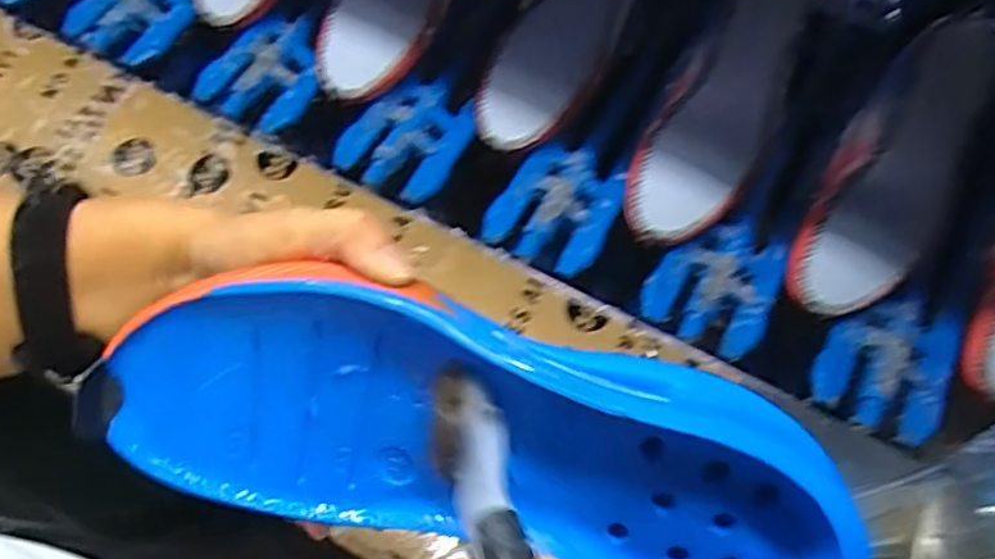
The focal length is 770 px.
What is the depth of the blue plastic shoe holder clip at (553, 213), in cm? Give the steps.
Opposite edges: (585, 147), (528, 263)
Actual size ≈ 10.7 cm
Size in the image = √((585 - 528)² + (263 - 147)²) = 129 px
Distance from the camera = focal length · actual size / size in the image = 770 · 10.7 / 129 = 63.9 cm
